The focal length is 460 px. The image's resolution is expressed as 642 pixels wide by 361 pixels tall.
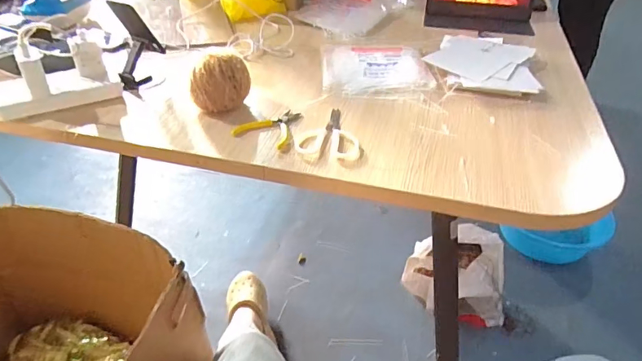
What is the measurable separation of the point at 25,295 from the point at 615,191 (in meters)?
1.180

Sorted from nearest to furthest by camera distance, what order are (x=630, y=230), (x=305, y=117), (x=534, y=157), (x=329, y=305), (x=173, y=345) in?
(x=534, y=157)
(x=305, y=117)
(x=173, y=345)
(x=329, y=305)
(x=630, y=230)

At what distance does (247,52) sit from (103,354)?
2.475 feet

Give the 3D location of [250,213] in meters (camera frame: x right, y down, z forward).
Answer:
(-0.258, 0.123, 1.687)

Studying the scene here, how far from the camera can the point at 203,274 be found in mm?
1435

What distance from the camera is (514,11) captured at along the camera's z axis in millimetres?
1154

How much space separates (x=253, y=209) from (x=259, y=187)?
0.449 ft

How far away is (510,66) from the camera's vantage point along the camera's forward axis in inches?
34.29

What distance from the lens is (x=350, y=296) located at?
1.367 m

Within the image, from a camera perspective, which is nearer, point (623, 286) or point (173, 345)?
point (173, 345)

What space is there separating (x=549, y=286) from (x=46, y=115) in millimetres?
1519

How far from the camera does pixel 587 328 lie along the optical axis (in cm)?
137.1

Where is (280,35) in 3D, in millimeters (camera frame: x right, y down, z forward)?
(-96, -346, 1094)

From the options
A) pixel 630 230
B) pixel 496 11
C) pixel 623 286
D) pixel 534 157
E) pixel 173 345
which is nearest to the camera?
pixel 534 157

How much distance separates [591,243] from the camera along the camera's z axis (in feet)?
4.882

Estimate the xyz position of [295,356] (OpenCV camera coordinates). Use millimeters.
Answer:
(-68, 469, 1225)

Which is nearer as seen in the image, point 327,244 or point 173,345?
point 173,345

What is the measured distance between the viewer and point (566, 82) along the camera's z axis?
2.865 feet

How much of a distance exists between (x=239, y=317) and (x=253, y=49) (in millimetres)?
639

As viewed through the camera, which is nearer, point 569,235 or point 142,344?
point 142,344

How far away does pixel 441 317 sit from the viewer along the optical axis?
104.0cm

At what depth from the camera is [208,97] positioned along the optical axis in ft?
2.313

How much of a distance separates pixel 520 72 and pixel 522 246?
863 millimetres
